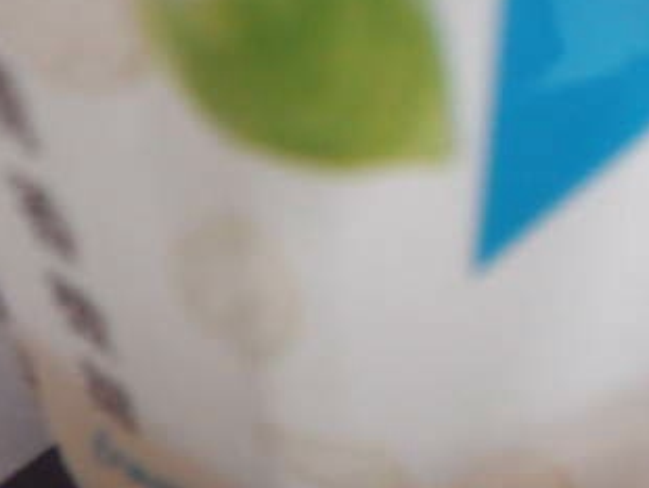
Operator: Estimate the distance from the camera to the surface at [622, 478].
Robot: Approx. 7.2 cm
Operator: What's the camera depth reading for the surface at [241, 128]?
Robot: Approx. 5.0 cm
Operator: Work out how far the surface at [243, 302] is from the camera's viewpoint.
Robot: Approx. 5.8 cm
Operator: What's the distance between the surface at [243, 302] and the surface at [241, 128]?
Robot: Approx. 1.2 cm
Operator: Depth to the surface at [536, 334], please.
Robot: Approx. 5.8 cm
Operator: How far is the surface at [145, 331] from me, looking through this camera?
Robot: Approx. 6.2 cm
